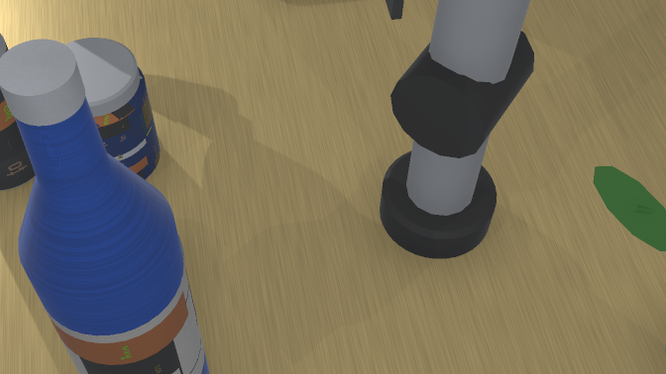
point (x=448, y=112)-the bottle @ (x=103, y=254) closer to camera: The bottle @ (x=103, y=254)
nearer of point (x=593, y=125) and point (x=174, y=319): Point (x=174, y=319)
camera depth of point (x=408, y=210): 0.610 metres
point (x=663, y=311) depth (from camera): 0.606 metres
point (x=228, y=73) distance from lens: 0.734 metres
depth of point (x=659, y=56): 0.760 metres
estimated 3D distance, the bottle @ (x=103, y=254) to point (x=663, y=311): 0.414 metres
